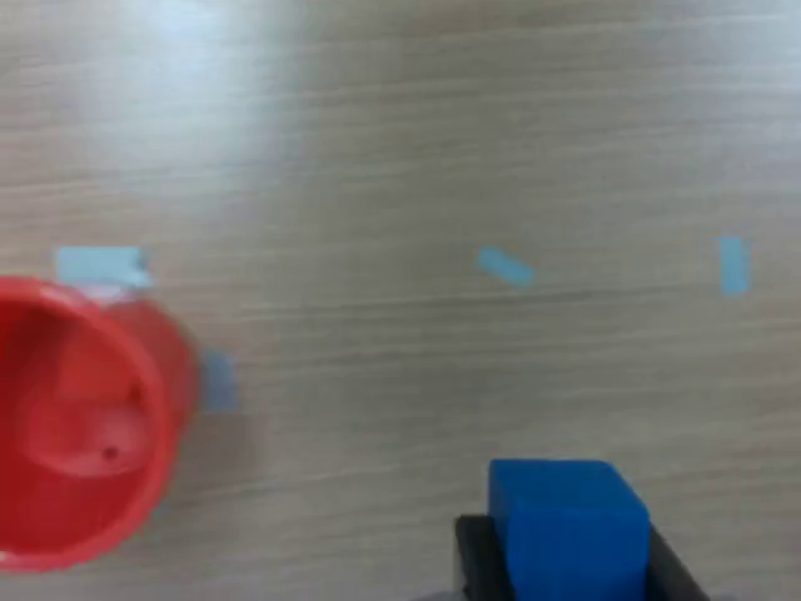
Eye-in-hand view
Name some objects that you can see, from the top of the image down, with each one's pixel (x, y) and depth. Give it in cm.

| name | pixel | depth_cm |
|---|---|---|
| blue tape piece | [735, 253] | 31.4 |
| blue tape piece | [492, 259] | 31.0 |
| blue tape piece | [75, 266] | 30.5 |
| blue tape piece | [219, 393] | 31.5 |
| red cup | [98, 398] | 27.9 |

